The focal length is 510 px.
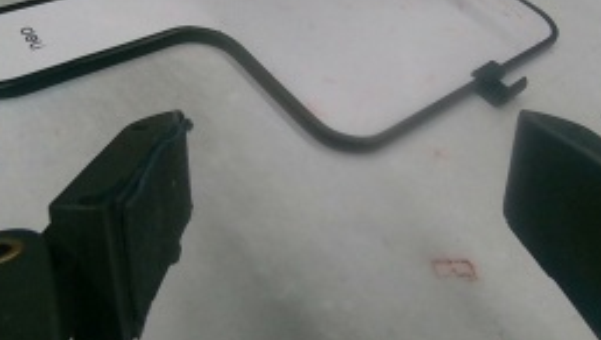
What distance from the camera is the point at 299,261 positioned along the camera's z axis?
0.488 ft

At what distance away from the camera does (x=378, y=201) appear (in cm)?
16.7

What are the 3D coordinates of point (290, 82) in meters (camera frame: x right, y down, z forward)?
(-0.004, -0.033, 0.187)

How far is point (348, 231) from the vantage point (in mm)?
158

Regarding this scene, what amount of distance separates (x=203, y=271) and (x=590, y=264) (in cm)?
9.6

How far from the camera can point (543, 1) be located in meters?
0.272

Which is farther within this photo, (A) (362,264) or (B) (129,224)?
(A) (362,264)

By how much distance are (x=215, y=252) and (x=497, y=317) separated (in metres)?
0.084

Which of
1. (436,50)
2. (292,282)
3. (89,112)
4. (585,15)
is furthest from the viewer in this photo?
(585,15)

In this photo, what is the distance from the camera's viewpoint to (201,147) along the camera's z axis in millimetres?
167

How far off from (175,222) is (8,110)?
103 mm

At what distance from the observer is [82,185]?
0.072 meters

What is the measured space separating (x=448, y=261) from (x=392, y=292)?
22 mm

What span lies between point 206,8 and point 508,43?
0.459 ft

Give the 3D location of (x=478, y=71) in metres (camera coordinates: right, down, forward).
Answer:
(0.076, -0.042, 0.212)

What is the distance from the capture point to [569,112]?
21.5 cm

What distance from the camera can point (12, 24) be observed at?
0.179m

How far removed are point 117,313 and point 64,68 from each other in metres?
0.127

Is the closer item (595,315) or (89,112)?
(595,315)

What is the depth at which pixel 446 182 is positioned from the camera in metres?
0.178

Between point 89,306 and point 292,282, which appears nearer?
point 89,306

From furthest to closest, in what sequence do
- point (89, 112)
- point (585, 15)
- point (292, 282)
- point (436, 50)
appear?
point (585, 15), point (436, 50), point (89, 112), point (292, 282)

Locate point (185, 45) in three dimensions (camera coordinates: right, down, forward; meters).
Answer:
(-0.045, -0.049, 0.195)
